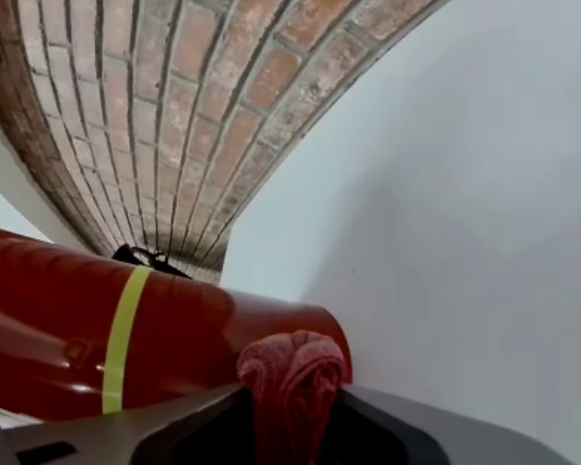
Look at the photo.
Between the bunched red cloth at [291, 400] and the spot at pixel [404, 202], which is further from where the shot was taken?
The spot at pixel [404, 202].
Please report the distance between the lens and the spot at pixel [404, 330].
Around 12.0 cm.
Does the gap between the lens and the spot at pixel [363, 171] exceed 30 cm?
No.
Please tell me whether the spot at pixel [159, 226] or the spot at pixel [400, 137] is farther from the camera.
The spot at pixel [159, 226].
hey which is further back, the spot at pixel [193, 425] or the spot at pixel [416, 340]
The spot at pixel [416, 340].
